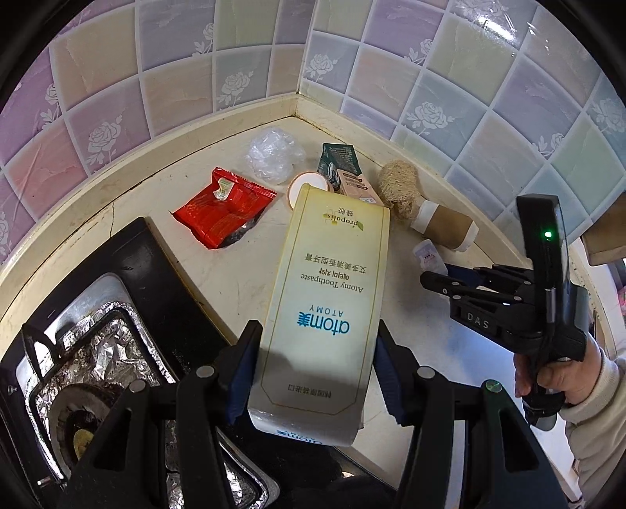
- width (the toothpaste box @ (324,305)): 4.9 cm
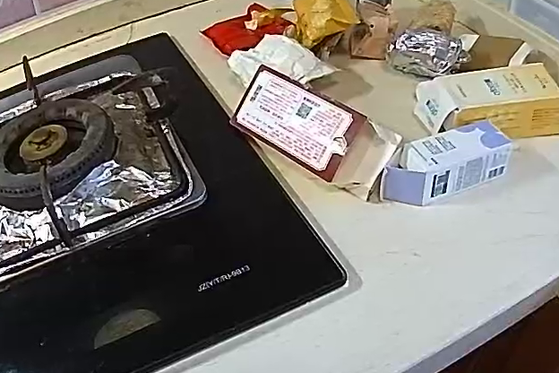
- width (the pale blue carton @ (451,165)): 4.8 cm
